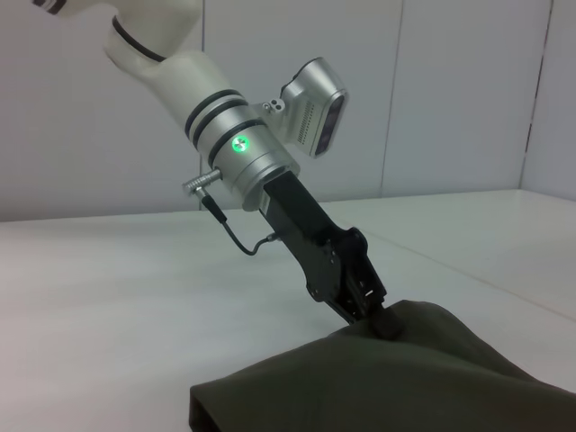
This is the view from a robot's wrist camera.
Between the spot at <413, 172> and the spot at <483, 332>, the object deeper in the scene is the spot at <413, 172>.
From the lens, the spot at <135, 391> is about 0.38 meters away.
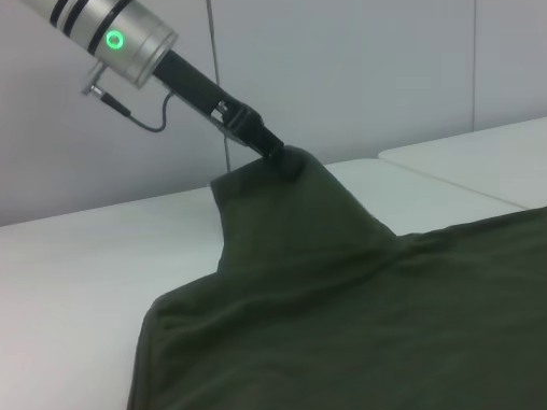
Between the spot at <232, 322> and the spot at <246, 14>, the object deeper in the scene is the spot at <246, 14>.
From the lens, the spot at <9, 196> is about 0.77 meters away.
